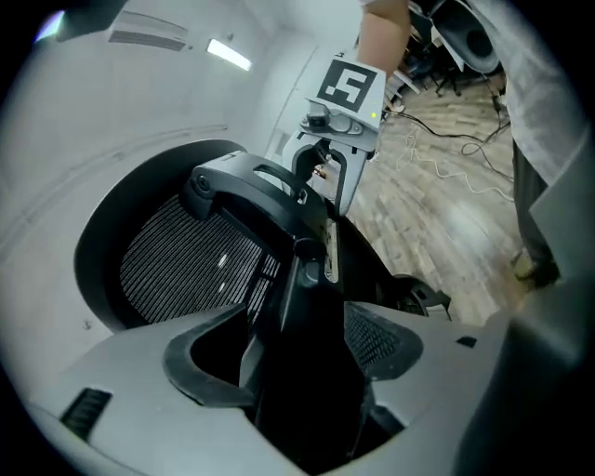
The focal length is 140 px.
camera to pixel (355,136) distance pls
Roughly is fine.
The depth of pixel (355,136) is 140 millimetres.
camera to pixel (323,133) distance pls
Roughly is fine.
The depth of pixel (323,133) is 153 millimetres.
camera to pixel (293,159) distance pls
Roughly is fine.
The depth of pixel (293,159) is 181 millimetres.
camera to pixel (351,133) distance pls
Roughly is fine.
The depth of pixel (351,133) is 137 millimetres.
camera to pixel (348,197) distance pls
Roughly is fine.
The depth of pixel (348,197) is 172 millimetres.
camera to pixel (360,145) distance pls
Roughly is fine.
The depth of pixel (360,145) is 143 millimetres.
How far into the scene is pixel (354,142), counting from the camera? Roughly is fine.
From the lens, pixel (354,142) is about 144 millimetres away.
